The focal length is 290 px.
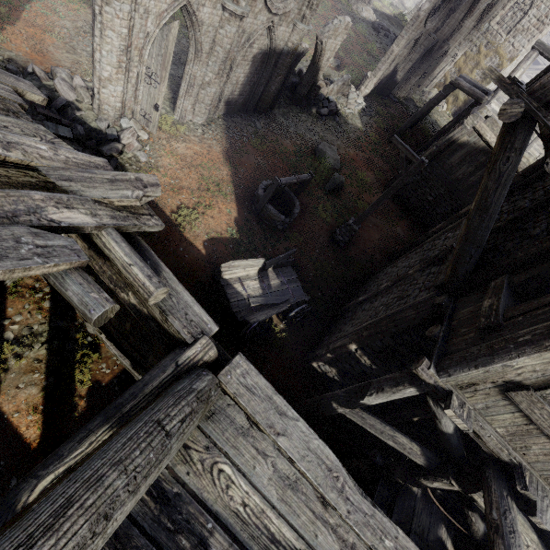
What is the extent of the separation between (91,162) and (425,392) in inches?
235

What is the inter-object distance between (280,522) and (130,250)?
2.99 m

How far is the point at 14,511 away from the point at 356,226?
12.8 meters

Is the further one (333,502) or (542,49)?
(542,49)

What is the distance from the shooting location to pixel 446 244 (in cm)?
907

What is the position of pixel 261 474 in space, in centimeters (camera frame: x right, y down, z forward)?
(-14, 200, 288)

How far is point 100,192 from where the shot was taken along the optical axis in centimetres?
297

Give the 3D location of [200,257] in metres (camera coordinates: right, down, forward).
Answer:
(-2.58, -0.59, 10.15)

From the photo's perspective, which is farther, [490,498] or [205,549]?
[490,498]

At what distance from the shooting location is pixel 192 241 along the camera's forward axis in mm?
10283

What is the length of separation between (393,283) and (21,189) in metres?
9.36

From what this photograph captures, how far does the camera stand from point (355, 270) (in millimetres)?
13397

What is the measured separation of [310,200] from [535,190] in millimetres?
8411

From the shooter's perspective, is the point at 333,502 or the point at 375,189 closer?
the point at 333,502

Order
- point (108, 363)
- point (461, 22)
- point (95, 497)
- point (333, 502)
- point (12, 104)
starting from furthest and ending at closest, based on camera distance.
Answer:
point (461, 22) → point (108, 363) → point (12, 104) → point (333, 502) → point (95, 497)

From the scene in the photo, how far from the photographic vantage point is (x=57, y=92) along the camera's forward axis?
32.7 ft

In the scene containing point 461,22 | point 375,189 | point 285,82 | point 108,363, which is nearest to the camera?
point 108,363

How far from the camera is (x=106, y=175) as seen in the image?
311 centimetres

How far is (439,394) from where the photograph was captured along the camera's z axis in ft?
15.9

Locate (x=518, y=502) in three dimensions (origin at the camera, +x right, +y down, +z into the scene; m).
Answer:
(6.48, 6.07, 7.77)

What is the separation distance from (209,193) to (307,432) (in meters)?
10.2

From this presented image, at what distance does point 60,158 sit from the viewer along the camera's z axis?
303 centimetres

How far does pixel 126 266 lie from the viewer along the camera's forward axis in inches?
108
